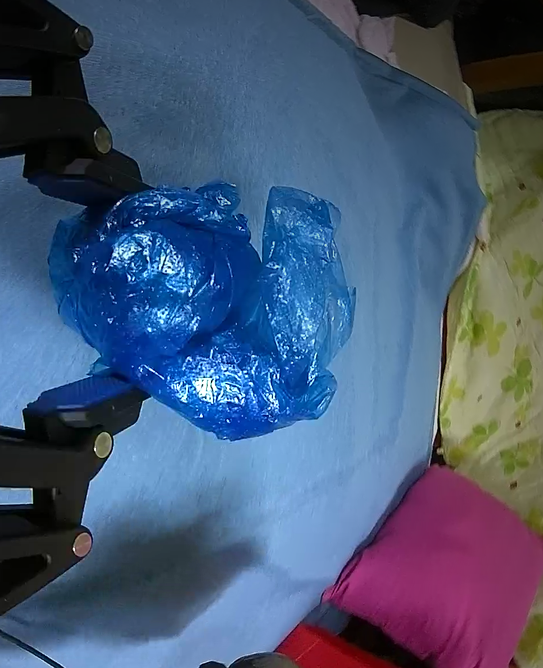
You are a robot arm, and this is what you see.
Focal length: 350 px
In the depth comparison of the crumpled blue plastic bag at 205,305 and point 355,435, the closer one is the crumpled blue plastic bag at 205,305.
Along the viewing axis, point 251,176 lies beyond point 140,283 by 16 cm.
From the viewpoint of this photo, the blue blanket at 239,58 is 21 cm away.
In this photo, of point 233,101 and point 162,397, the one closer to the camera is point 162,397.
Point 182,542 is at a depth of 21 cm.
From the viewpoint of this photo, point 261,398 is 9 cm away.
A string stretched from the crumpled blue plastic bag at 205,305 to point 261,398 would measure 3 cm.
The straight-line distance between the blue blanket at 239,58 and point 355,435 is 38 cm.
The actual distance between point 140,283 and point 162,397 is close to 3 cm.
